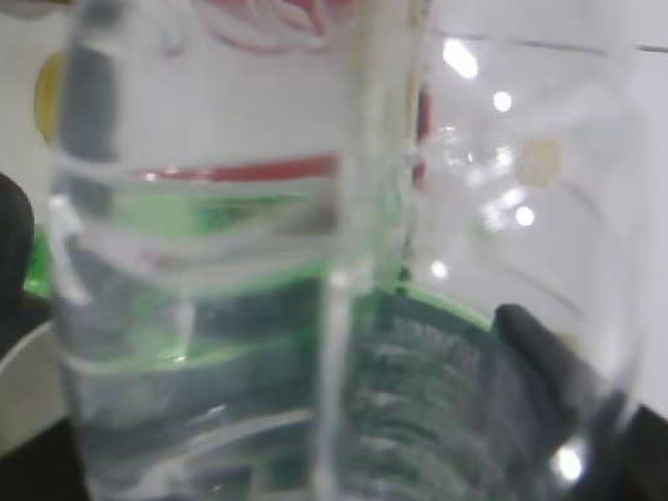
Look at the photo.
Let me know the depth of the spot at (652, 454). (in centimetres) The spot at (652, 454) has a depth from the camera of 7.2 cm.
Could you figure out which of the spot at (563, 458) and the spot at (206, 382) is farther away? From the camera's viewpoint, the farther of the spot at (563, 458) and the spot at (206, 382) is the spot at (206, 382).
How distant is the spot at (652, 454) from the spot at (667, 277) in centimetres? The straight-line distance between the spot at (667, 277) and the spot at (652, 454) is 37.9 cm.
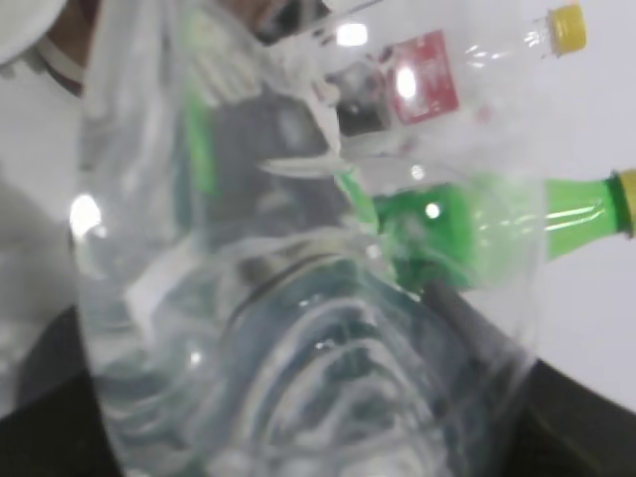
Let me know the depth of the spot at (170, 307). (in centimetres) The spot at (170, 307) has a depth from the camera of 10.3 cm.
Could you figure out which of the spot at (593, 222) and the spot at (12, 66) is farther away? From the camera's viewpoint, the farther of the spot at (593, 222) and the spot at (12, 66) is the spot at (593, 222).
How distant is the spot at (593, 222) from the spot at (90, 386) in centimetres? The straight-line distance between the spot at (90, 386) and the spot at (593, 222) is 23.0 cm.
